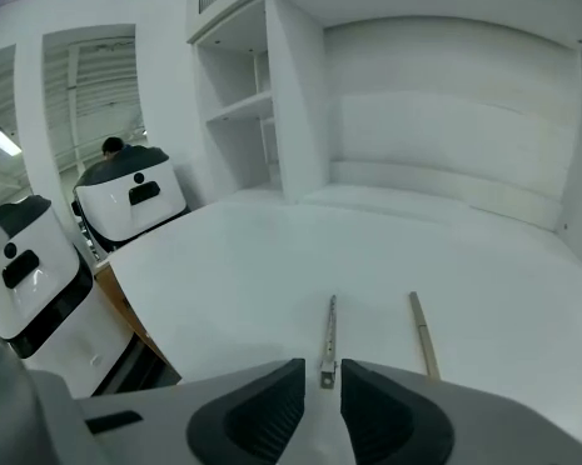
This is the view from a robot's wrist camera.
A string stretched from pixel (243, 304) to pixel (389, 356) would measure 0.14 metres.
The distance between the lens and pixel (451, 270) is 0.18 metres.
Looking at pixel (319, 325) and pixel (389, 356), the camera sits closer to pixel (389, 356).
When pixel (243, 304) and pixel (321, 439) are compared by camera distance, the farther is pixel (243, 304).
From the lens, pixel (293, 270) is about 0.22 metres away.
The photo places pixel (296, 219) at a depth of 0.37 metres.
